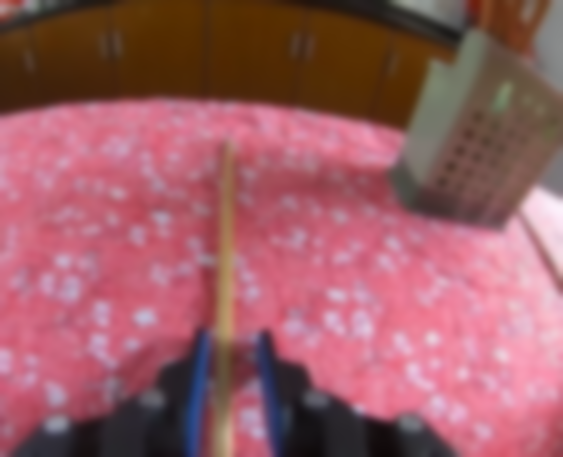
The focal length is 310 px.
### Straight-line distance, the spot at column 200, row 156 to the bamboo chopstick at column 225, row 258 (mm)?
104

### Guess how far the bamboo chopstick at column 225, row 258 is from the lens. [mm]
158

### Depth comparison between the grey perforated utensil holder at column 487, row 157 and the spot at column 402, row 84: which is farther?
spot at column 402, row 84

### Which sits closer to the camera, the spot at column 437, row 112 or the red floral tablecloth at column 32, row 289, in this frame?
red floral tablecloth at column 32, row 289

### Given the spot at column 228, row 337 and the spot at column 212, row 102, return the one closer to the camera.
spot at column 228, row 337

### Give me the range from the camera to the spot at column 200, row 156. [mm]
227

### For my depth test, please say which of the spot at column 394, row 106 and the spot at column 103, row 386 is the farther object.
spot at column 394, row 106

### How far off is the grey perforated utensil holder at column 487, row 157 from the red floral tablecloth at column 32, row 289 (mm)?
306

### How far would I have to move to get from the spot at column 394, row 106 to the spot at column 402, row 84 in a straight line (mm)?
125

